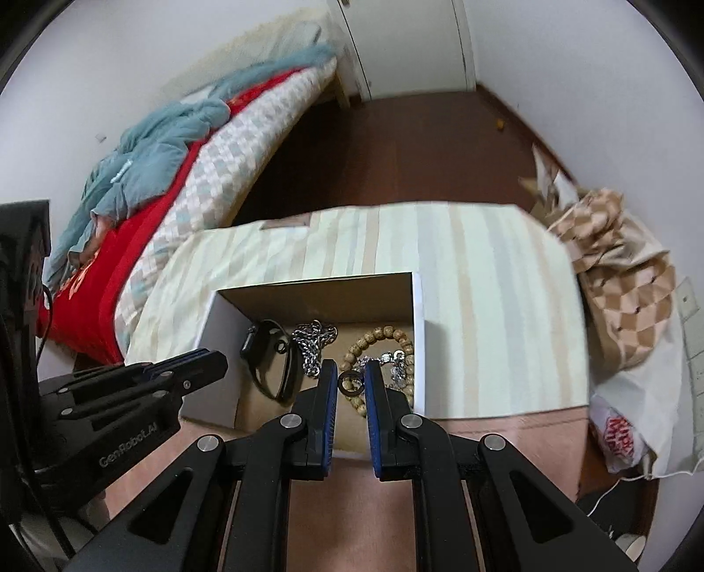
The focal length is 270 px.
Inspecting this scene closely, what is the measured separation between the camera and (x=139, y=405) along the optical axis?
0.258 ft

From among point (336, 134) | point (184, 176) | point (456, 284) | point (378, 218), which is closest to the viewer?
point (456, 284)

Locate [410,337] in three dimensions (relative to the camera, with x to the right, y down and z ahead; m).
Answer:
(0.051, 0.033, 0.225)

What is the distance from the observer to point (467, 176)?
978 mm

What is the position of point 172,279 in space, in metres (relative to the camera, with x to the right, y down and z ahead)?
(-0.289, -0.030, 0.371)

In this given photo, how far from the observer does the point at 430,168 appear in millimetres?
1056

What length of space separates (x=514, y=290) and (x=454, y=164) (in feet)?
3.46

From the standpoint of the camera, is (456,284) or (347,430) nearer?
(347,430)

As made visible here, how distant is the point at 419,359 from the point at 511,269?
0.505ft

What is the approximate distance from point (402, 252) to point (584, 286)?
1.378 feet

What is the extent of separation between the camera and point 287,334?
0.24 m

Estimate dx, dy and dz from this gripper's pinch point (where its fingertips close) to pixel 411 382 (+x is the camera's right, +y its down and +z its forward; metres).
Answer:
(0.047, 0.030, 0.076)

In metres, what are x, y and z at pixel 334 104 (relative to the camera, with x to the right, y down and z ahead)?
(-0.129, -1.578, 1.791)

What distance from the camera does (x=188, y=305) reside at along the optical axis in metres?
0.33

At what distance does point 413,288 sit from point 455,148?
1.27 m

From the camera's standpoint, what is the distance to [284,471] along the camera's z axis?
5.6cm

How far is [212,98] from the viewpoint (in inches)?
27.19

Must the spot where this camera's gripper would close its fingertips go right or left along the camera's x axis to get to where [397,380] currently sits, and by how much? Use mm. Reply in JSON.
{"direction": "right", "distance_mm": 37}

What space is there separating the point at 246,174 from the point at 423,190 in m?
0.69

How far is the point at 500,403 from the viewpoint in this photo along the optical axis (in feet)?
0.58

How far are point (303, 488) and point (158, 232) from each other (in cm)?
52.3

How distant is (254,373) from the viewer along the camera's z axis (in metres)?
0.24

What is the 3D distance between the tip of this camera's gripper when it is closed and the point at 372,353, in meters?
0.10

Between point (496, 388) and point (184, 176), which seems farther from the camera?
point (184, 176)

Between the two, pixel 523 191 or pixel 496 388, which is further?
pixel 523 191

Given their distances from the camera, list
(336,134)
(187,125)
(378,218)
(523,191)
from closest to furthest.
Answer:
1. (378,218)
2. (187,125)
3. (523,191)
4. (336,134)

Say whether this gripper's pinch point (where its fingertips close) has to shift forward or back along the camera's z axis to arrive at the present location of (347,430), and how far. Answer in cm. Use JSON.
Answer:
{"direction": "forward", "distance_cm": 7.2}
